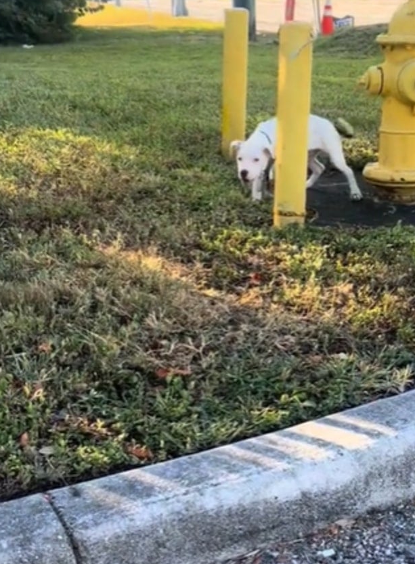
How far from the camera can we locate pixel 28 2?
1754 centimetres

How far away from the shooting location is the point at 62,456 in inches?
80.5

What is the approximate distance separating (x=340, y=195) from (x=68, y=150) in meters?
1.65

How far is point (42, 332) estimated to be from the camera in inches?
104

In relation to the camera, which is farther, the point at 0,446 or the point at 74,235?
the point at 74,235

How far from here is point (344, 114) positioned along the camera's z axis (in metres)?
6.68

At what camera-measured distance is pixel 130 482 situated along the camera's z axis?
1914mm

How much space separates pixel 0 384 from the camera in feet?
7.63

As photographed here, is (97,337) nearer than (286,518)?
No

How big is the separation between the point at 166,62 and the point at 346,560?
10677 mm

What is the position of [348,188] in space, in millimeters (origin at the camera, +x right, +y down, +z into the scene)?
(808, -536, 4630)

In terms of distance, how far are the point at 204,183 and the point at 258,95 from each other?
3.80m

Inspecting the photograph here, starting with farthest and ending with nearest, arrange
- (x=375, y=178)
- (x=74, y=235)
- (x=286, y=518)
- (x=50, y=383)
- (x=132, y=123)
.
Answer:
(x=132, y=123) > (x=375, y=178) > (x=74, y=235) > (x=50, y=383) > (x=286, y=518)

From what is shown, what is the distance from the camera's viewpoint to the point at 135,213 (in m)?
3.83

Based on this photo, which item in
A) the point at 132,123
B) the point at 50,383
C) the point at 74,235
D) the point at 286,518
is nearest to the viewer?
the point at 286,518

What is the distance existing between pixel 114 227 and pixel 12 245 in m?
0.46

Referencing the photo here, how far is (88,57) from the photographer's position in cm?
1339

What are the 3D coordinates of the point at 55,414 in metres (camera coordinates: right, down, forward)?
(-0.42, 0.36, 2.24)

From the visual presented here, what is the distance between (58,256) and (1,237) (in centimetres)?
36

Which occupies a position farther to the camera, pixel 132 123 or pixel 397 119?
pixel 132 123

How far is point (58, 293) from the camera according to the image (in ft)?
9.48

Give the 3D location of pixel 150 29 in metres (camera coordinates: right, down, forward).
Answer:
(-1.50, -6.65, 21.23)

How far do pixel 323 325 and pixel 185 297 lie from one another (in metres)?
0.50
